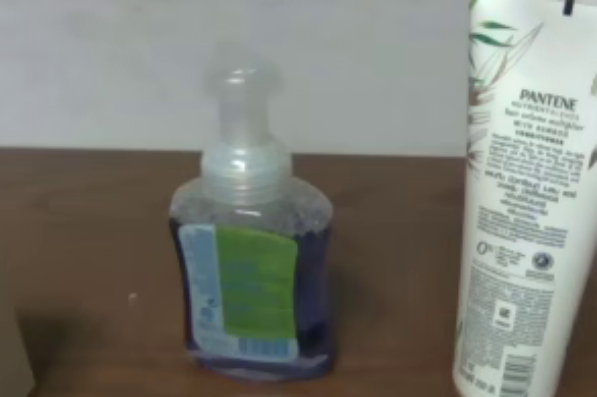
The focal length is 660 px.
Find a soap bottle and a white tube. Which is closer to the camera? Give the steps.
Soap bottle: pixel (249, 214), depth ≈ 30.1 cm
White tube: pixel (567, 35), depth ≈ 22.7 cm
Compare the depths: 22.7 < 30.1
Closer: white tube
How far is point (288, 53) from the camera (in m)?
0.56
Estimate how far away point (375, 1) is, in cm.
54.3
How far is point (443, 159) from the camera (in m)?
0.62
